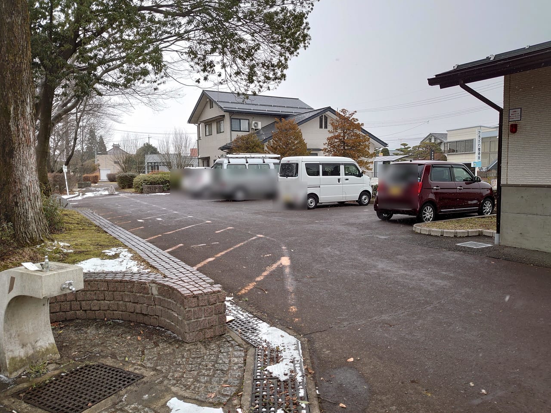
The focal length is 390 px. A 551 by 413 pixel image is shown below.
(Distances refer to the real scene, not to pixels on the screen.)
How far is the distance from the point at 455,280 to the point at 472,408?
3.44 metres

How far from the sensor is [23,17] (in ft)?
21.4

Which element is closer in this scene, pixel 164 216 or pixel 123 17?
pixel 123 17

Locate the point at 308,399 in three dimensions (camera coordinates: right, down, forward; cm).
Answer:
(24, 144, 292)

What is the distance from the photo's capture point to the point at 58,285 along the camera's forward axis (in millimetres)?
3180

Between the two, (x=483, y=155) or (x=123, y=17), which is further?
(x=483, y=155)

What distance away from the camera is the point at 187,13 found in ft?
36.2

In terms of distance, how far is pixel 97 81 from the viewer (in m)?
12.7

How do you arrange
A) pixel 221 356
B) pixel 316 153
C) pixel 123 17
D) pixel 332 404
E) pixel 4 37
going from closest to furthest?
1. pixel 332 404
2. pixel 221 356
3. pixel 4 37
4. pixel 123 17
5. pixel 316 153

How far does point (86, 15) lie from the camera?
32.8 feet

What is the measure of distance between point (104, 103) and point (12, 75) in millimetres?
23314

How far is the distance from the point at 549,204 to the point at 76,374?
8.00 m

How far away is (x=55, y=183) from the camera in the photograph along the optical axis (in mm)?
25766

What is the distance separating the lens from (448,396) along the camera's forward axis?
2.92m

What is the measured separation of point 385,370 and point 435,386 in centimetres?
42

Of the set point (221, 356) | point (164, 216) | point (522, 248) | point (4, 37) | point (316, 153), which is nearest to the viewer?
point (221, 356)

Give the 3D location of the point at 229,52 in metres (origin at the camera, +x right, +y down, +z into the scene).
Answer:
(-1.45, -4.83, 12.30)

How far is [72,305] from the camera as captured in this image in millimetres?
4359

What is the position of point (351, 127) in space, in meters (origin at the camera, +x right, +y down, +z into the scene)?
(4.41, -4.64, 22.94)

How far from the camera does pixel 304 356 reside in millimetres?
3613

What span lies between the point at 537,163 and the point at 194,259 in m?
6.85

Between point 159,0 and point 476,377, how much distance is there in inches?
466

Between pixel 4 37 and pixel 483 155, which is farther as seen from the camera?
pixel 483 155
